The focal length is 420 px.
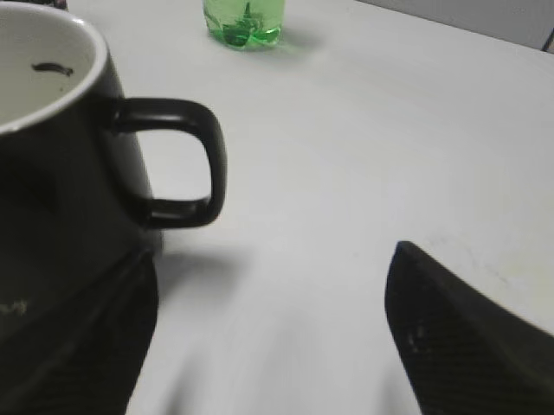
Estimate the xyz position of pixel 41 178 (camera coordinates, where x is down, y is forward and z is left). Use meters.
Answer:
(-0.003, 0.096, 0.053)

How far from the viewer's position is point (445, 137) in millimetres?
237

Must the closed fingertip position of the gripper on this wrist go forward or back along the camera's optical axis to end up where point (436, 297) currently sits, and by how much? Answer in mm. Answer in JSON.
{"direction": "back", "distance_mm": 29}

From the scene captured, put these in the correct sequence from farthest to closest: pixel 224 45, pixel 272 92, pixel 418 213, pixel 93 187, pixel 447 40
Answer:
pixel 447 40 → pixel 224 45 → pixel 272 92 → pixel 418 213 → pixel 93 187

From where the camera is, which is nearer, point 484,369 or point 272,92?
point 484,369

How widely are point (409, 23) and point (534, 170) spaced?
17.5 centimetres

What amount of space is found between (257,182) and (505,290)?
11.3 cm

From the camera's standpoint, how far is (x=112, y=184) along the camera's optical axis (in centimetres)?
11.6

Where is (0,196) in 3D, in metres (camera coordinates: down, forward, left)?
(0.001, 0.092, 0.060)

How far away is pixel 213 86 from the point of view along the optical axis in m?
0.257

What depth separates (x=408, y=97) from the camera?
0.866 feet

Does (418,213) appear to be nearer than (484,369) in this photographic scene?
No

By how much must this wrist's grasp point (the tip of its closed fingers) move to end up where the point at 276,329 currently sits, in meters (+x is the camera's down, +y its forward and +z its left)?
(0.023, 0.029, 0.000)

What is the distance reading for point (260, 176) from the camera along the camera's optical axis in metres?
0.204

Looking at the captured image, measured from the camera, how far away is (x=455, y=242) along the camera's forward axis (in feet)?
0.604

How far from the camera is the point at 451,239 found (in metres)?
0.185

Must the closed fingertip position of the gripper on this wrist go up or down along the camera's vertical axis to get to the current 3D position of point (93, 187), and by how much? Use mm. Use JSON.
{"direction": "up", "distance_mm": 27}

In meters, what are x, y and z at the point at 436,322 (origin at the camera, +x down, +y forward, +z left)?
(0.028, 0.092, -0.034)

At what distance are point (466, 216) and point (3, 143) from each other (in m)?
0.180

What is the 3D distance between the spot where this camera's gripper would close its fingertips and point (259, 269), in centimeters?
4.7

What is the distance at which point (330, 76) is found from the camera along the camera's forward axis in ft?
0.901

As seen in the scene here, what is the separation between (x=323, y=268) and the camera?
0.170m

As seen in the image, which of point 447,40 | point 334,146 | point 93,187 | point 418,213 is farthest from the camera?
point 447,40

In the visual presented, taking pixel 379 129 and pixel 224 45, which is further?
pixel 224 45

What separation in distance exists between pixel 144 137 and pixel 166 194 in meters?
0.042

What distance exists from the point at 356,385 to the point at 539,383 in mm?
87

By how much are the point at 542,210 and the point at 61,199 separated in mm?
203
